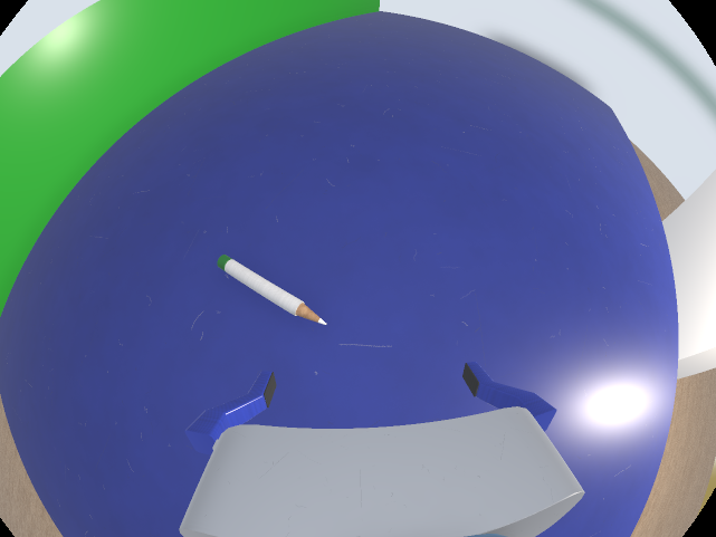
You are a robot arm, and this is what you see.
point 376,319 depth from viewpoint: 18.8 centimetres
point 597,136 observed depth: 37.0 centimetres
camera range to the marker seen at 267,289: 18.3 centimetres
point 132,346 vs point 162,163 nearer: point 132,346
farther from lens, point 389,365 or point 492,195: point 492,195
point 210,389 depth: 15.9 centimetres
